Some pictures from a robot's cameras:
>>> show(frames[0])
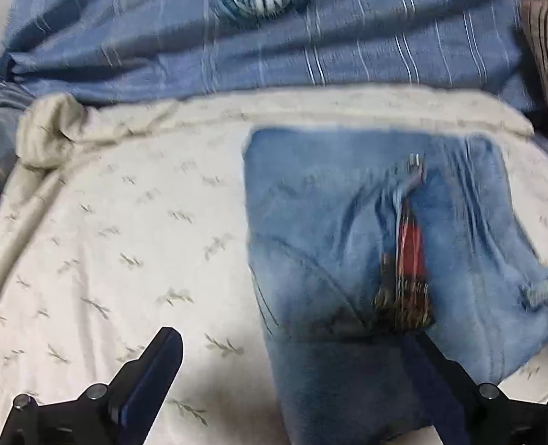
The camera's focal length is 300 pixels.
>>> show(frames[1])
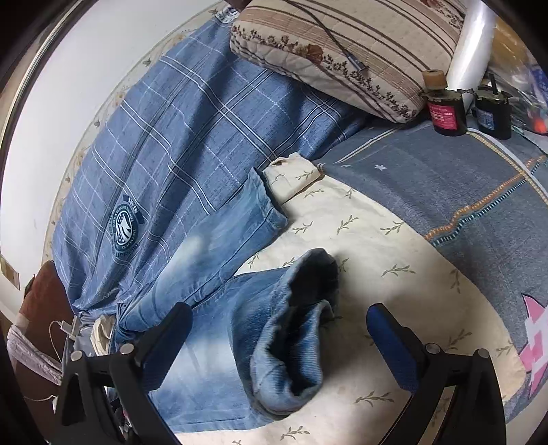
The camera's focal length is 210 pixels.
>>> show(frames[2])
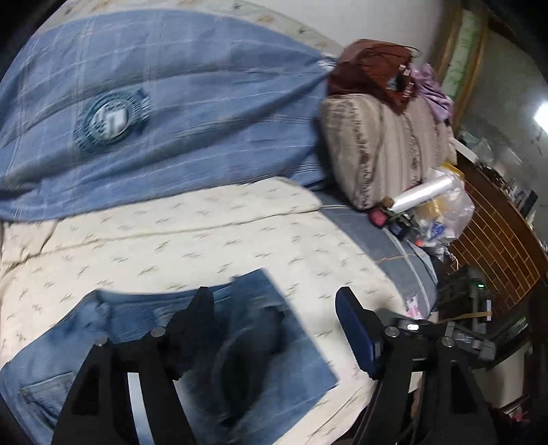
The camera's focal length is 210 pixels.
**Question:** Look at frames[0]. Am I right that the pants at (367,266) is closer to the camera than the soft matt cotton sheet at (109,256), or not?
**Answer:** yes

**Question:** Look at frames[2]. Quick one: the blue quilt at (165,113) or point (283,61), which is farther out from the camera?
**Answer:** point (283,61)

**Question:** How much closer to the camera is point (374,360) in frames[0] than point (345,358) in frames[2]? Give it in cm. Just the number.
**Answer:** 14

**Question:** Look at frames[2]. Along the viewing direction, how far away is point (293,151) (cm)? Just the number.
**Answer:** 51

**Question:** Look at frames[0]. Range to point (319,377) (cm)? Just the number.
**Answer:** 12

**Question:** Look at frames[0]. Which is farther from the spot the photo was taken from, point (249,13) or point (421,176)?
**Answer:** point (249,13)

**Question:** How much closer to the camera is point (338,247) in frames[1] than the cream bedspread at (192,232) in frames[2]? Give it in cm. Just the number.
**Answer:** 14

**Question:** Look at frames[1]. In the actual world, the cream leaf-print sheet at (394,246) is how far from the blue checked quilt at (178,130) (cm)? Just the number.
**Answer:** 43

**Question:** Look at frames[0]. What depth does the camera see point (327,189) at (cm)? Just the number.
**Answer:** 18

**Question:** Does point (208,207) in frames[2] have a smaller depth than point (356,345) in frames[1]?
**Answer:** no

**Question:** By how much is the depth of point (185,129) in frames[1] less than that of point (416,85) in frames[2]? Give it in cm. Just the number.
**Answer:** 9

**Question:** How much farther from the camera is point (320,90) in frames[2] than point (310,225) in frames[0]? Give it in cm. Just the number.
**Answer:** 33

